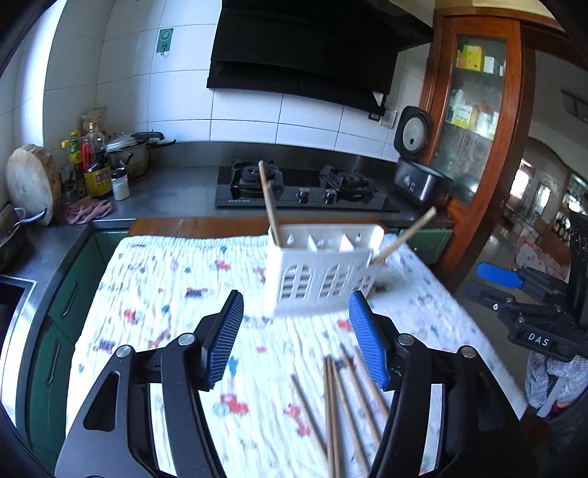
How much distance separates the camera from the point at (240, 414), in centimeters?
21.4 cm

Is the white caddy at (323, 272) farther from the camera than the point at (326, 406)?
yes

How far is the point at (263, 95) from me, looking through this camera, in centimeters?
90.7 cm

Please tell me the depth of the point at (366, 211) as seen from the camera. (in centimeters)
84.6 cm

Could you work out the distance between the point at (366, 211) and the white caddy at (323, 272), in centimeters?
59.2 cm

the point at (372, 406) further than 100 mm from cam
yes

